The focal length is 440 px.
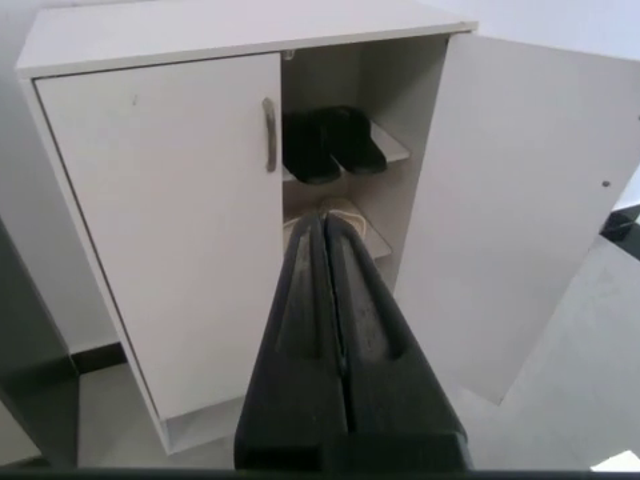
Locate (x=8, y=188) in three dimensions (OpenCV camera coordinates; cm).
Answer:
(-52.6, -8.7, 70.5)

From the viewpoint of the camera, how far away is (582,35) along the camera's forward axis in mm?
1033

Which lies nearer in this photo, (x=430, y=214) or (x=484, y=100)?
(x=484, y=100)

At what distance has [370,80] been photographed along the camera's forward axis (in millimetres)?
788

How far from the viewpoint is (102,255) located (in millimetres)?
527

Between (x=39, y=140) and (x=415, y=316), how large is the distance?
0.717m

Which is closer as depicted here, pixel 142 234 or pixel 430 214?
pixel 142 234

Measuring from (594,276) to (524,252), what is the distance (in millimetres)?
865

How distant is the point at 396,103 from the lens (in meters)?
0.717

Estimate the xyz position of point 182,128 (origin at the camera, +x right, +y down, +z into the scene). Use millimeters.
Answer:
(-152, -122, 473)

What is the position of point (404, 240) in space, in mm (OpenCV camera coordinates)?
(141, 1, 772)

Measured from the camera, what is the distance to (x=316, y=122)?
2.426ft

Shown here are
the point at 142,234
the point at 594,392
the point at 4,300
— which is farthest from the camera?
the point at 594,392

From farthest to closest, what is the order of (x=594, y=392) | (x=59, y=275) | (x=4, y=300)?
(x=594, y=392) → (x=59, y=275) → (x=4, y=300)

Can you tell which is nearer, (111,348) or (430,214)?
(430,214)

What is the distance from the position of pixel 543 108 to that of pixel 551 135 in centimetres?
3.3

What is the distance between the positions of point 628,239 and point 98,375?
1.698m

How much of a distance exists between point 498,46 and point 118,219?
19.14 inches

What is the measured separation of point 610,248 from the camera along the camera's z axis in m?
1.442

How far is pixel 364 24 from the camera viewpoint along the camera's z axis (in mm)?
524

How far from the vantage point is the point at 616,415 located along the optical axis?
3.457ft

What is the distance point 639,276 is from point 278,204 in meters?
1.273

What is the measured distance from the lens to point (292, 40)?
463mm
